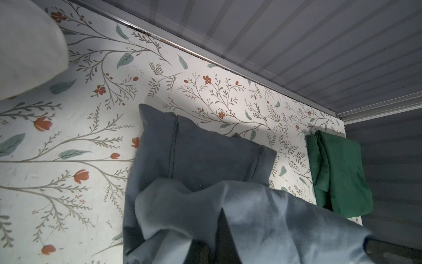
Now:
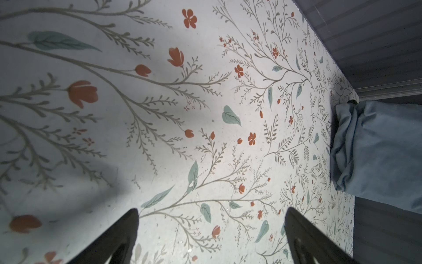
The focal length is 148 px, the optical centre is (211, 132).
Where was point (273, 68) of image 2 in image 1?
[221, 126]
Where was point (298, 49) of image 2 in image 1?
[247, 105]
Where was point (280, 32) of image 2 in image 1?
[225, 99]
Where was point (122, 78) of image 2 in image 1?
[103, 163]
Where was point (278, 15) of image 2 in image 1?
[221, 88]
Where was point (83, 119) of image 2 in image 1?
[81, 189]
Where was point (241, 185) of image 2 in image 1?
hidden
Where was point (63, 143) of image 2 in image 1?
[70, 204]
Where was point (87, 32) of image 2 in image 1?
[85, 144]
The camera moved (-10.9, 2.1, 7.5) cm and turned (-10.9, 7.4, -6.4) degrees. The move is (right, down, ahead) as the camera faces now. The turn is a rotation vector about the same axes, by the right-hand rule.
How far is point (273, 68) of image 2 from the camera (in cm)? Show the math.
Same point in image 1: (221, 126)
Lens distortion: small, but non-square pixels can throw off triangulation
Depth: about 22.4 cm
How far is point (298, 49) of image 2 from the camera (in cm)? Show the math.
Same point in image 1: (247, 105)
Lens distortion: small, but non-square pixels can throw off triangulation
Depth: about 27.0 cm
